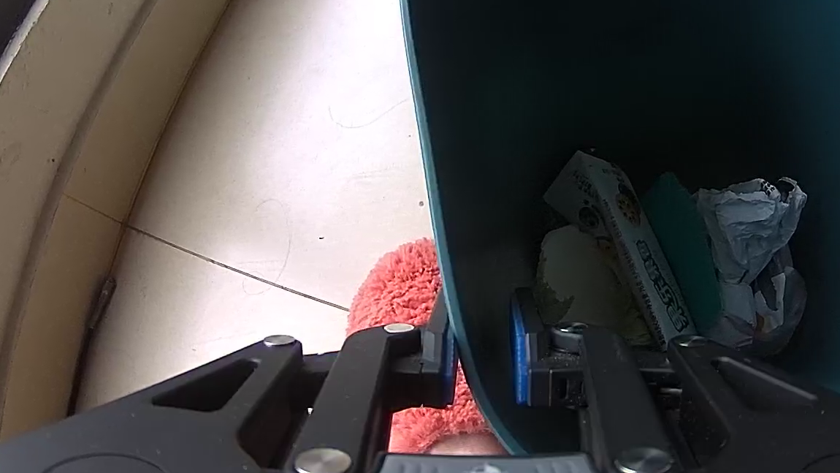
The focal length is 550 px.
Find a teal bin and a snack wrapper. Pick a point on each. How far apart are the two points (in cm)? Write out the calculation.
Teal bin: pixel (819, 35), depth ≈ 25.2 cm
Snack wrapper: pixel (625, 240), depth ≈ 34.9 cm
Gap across the image ≈ 14.7 cm
Depth gap = 34.9 − 25.2 = 9.7 cm
Distance = √(gap across the image² + depth gap²) = √(14.7² + 9.7²) = 17.6 cm
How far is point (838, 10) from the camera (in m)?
0.232
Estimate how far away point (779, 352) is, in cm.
33.0
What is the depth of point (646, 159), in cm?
37.3
